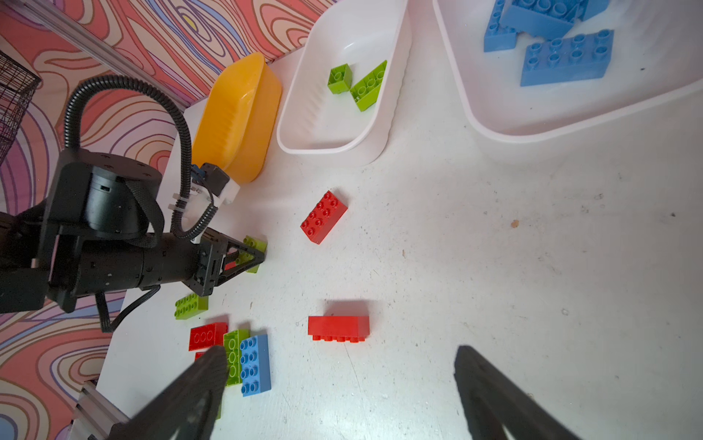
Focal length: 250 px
If you trim the photo inward from its left edge, which gets cut off first, the red lego located at (320,220) or the blue lego located at (575,58)? The red lego
Does a leftward nudge carry the blue lego located at (575,58) away from the centre or toward the centre of the image? Toward the centre
If the lime green lego located at (364,90) is ranked as more distant from the camera than the blue lego located at (575,58), is that ranking wrong or correct? Correct
Advising a photographer using on-camera flash on two matching objects: which risks being underexposed, the lime green lego located at (364,90) or the blue lego located at (575,58)? The lime green lego
